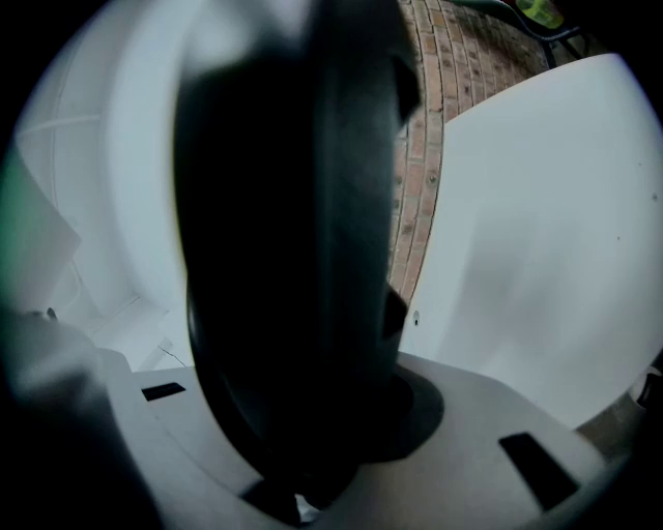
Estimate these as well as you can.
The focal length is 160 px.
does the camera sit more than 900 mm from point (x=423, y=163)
No
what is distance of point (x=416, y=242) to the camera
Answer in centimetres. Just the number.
67.1
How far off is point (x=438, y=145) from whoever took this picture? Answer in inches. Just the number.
18.3
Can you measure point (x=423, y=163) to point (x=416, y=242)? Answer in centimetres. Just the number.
34.4
